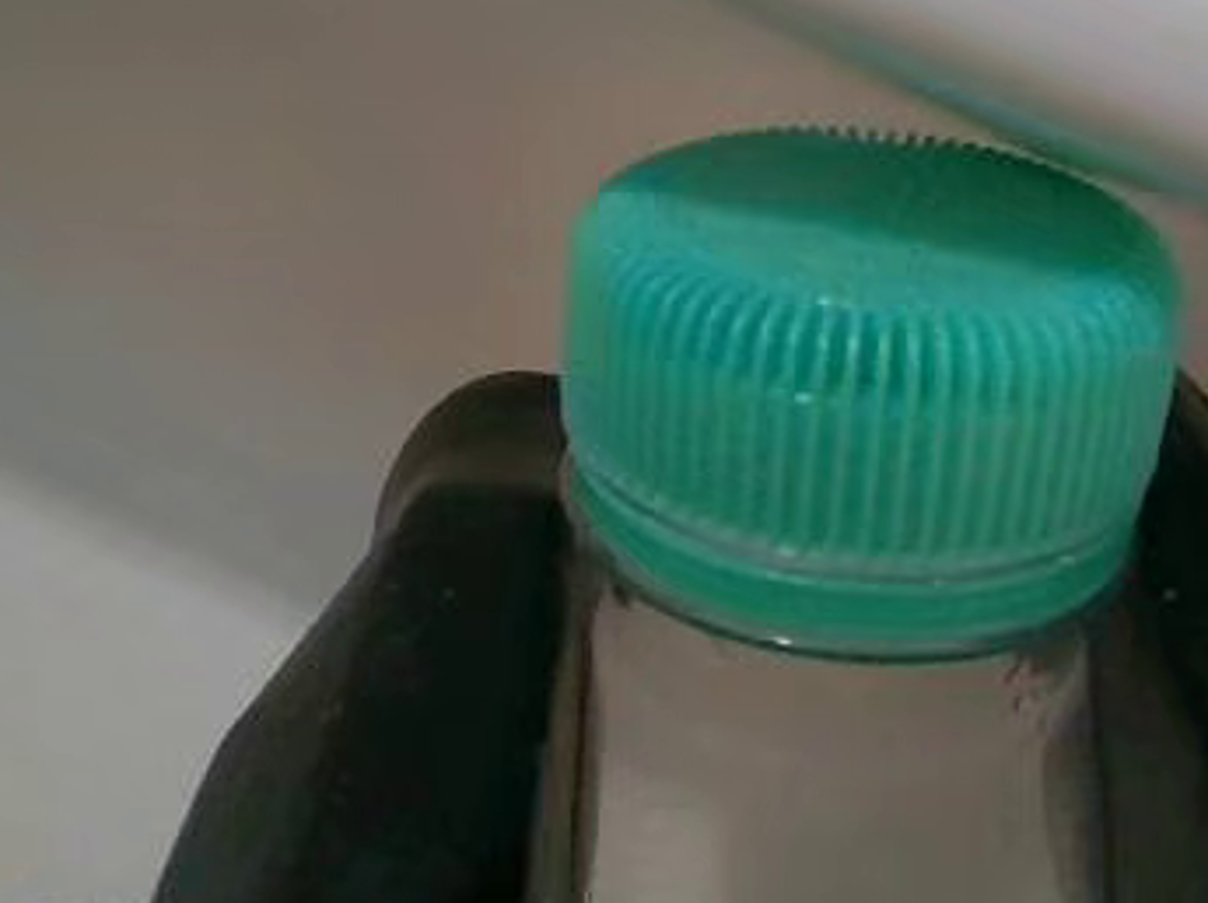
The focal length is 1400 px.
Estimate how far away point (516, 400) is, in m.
0.078
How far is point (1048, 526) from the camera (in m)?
0.063
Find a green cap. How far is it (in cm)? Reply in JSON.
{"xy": [870, 369], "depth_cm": 6.0}
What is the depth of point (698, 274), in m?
0.064
